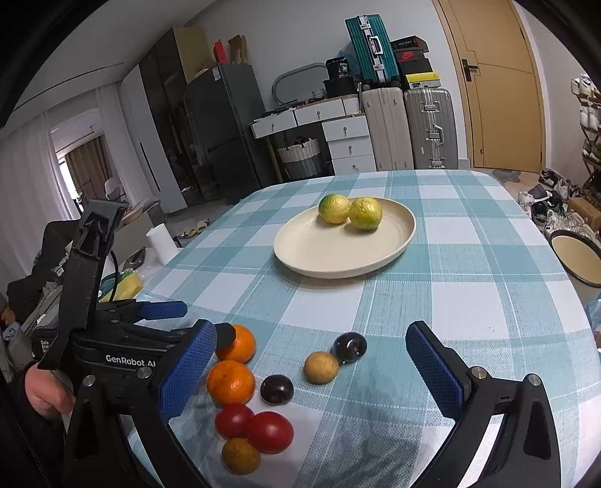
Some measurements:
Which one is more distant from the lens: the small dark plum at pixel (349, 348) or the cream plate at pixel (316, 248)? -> cream plate
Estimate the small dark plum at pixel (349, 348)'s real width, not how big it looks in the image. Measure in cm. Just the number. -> 2.9
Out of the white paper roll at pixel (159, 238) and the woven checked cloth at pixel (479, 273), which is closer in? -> woven checked cloth
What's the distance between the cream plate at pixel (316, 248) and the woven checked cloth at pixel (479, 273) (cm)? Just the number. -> 23.7
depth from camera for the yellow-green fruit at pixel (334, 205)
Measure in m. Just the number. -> 0.367
